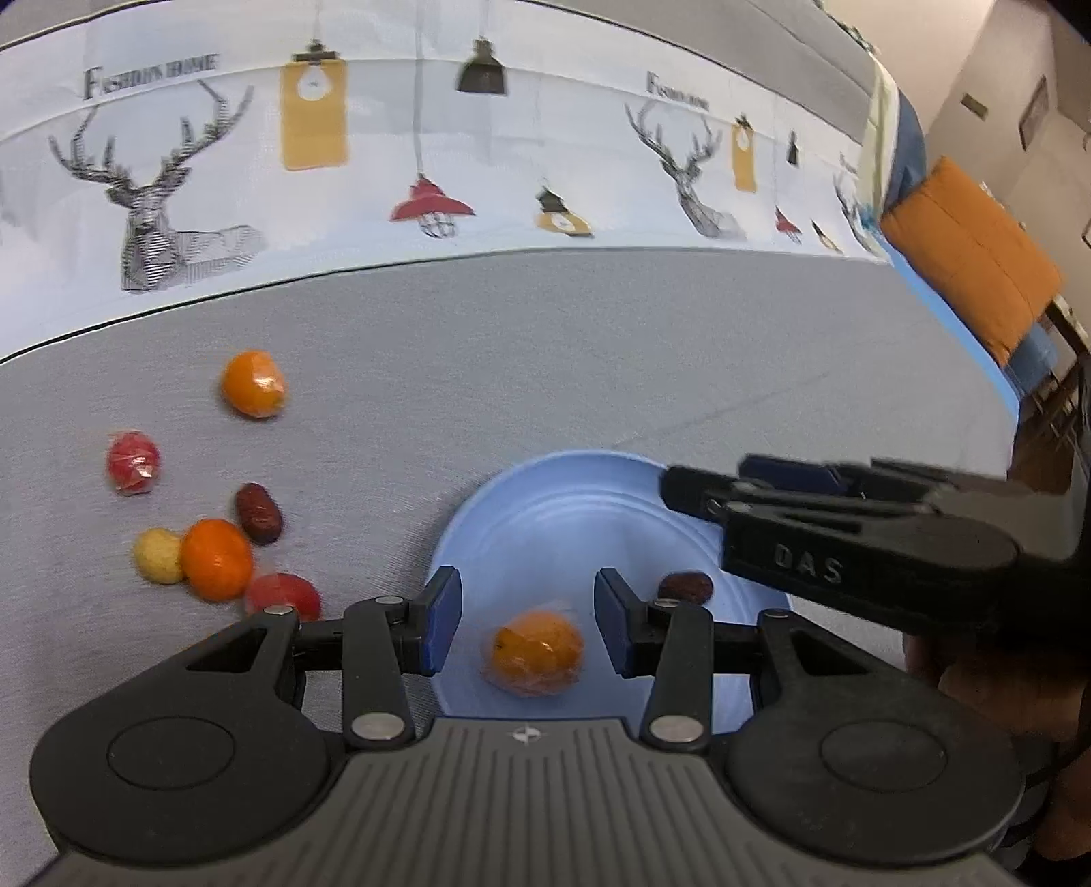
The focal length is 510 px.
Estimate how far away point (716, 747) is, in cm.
5.7
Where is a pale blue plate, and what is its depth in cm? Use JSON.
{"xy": [546, 504], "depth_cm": 26.6}
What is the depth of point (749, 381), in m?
0.41
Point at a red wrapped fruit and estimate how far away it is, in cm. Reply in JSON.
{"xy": [133, 463], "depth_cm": 19.5}
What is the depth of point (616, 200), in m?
0.53
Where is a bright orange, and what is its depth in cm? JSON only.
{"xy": [217, 559], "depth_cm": 18.2}
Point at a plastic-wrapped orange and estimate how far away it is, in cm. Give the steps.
Pixel: (536, 652)
Edge pixels: (492, 640), (582, 663)
Size in the image = √((582 - 492)² + (663 - 640)²) = 93 px
Physical size ≈ 3.8 cm
Distance from the camera = focal length × physical size / size in the image = 510 × 3.8 / 93 = 20.8 cm
